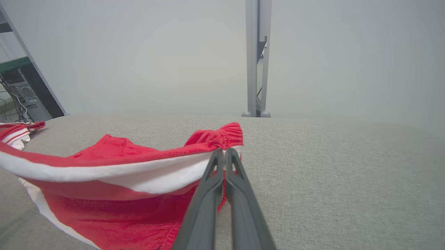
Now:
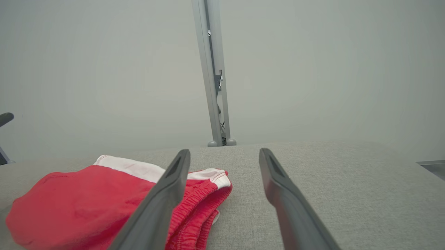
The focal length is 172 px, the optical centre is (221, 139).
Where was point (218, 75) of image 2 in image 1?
[262, 42]
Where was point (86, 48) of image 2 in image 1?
[134, 9]
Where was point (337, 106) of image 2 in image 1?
[390, 87]
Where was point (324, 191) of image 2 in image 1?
[363, 171]
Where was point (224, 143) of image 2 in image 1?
[257, 115]
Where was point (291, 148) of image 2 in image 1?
[333, 126]
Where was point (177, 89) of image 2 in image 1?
[218, 55]
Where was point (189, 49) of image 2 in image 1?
[235, 12]
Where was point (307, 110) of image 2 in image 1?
[354, 88]
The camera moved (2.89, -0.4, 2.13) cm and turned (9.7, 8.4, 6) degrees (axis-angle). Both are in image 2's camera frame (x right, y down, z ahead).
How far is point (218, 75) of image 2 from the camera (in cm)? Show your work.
Match in image 1: (262, 42)
Lens distortion: small
With the camera's turn undone = (262, 42) rotated by (-9.7, -8.4, -6) degrees = (226, 77)
Shift in x = 226 - 218 = 8 px, too small to triangulate
Depth by eye ~ 58.5 cm
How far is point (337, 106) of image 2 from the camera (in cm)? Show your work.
Match in image 1: (390, 87)
Lens distortion: too large to triangulate
Depth by eye ~ 60.2 cm
